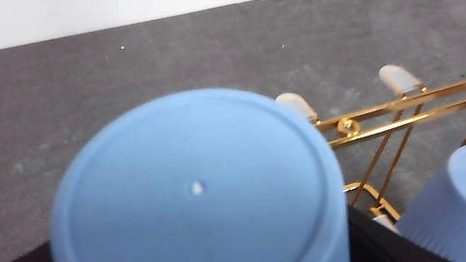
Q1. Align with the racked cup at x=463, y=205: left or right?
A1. right

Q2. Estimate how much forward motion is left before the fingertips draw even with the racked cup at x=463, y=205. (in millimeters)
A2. 67 millimeters

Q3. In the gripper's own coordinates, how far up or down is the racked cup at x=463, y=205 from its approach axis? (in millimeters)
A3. down 38 millimeters

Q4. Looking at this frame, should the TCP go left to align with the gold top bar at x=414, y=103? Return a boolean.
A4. false

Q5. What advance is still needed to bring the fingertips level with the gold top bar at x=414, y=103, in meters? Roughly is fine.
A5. 0.12 meters

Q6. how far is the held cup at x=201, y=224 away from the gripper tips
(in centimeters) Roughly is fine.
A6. 5 centimeters

